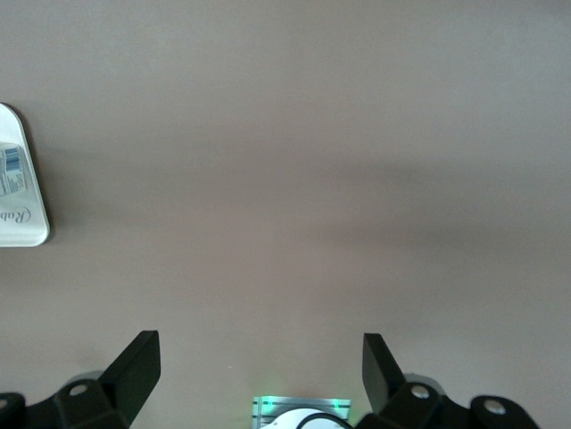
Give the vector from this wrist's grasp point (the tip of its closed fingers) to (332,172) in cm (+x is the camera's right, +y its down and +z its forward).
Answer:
(7.8, -12.5, 36.0)

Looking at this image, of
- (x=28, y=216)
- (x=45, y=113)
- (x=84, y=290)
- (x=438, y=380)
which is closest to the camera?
(x=45, y=113)

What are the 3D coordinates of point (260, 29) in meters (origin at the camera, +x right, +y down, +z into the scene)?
(-0.035, -0.246, 0.453)

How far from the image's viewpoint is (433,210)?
0.55 meters

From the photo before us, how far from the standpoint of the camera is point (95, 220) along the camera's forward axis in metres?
0.55

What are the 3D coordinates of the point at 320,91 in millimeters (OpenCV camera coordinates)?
(46, -174, 482)

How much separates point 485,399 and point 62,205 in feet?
1.97

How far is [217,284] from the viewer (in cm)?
59.1

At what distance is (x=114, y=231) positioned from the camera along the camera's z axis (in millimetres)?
552

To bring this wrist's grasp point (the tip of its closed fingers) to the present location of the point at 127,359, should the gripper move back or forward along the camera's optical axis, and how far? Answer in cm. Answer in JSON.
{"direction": "back", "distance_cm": 4.0}

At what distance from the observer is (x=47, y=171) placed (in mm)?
515

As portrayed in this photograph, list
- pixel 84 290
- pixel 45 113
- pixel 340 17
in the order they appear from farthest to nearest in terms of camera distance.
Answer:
pixel 84 290 → pixel 45 113 → pixel 340 17

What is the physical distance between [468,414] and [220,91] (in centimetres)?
46.8

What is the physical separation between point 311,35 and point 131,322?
0.56 meters

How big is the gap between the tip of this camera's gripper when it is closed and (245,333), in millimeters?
494

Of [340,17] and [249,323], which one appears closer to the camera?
[340,17]

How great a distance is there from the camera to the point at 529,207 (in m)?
0.55

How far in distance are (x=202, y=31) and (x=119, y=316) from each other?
19.25 inches

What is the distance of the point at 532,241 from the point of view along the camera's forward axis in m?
0.57

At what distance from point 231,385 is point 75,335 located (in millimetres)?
304

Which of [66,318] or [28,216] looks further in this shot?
[66,318]

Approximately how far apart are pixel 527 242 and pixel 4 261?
0.87m

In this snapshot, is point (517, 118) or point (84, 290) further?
point (84, 290)

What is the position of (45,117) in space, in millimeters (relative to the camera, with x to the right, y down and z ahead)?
(-346, -140, 488)

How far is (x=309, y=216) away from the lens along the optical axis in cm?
54.9

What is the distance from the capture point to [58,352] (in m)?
0.64

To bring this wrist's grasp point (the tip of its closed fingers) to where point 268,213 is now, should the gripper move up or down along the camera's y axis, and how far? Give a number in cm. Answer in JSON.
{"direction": "up", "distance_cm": 6.4}
